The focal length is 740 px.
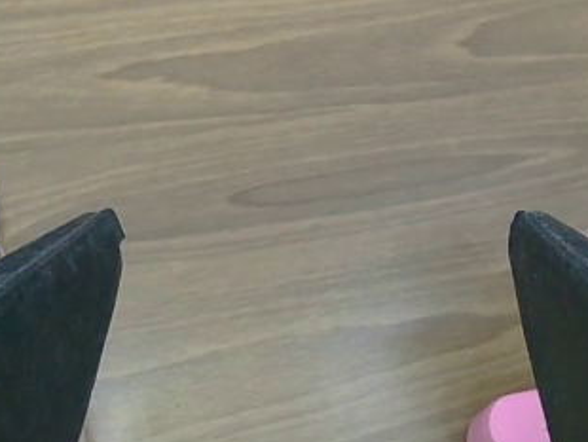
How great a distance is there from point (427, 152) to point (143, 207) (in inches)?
5.57

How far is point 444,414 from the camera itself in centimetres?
33.0

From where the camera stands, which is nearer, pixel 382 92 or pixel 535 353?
pixel 535 353

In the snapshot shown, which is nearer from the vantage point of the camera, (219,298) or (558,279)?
(558,279)

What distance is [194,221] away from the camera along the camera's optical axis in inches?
13.50

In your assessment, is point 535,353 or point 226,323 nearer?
point 535,353

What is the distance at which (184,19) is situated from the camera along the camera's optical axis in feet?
1.238

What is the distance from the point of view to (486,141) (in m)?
0.379

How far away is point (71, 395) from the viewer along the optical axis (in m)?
0.132

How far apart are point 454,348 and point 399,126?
4.44 inches

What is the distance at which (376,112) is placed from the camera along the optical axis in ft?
1.231

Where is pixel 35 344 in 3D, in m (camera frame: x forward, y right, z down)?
(0.116, -0.039, 0.018)

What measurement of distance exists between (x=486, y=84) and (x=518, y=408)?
173 mm

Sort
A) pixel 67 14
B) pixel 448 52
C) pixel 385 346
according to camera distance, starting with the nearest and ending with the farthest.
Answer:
pixel 385 346 → pixel 67 14 → pixel 448 52

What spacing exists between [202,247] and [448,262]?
0.116 meters

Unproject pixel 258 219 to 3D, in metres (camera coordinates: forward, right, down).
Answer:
(0.348, -0.016, -0.001)

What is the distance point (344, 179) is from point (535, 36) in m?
0.148

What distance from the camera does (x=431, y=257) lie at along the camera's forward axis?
1.159 feet

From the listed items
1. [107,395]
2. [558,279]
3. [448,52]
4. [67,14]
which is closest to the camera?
[558,279]

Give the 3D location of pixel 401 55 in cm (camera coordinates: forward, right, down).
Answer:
(38.9, 5.7, -8.8)

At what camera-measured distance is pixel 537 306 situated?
0.440ft

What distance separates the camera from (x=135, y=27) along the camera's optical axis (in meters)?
0.372

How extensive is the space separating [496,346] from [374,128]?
0.395 feet
